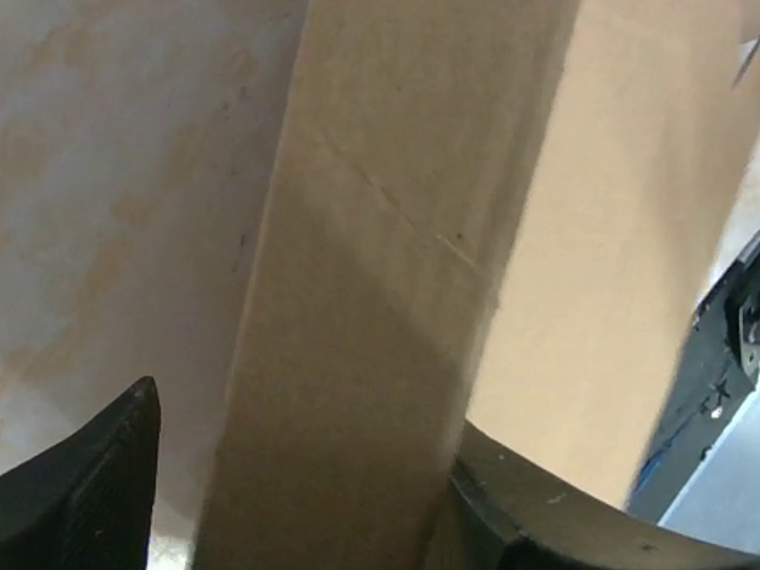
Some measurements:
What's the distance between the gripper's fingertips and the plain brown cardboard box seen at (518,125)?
3.1 in.
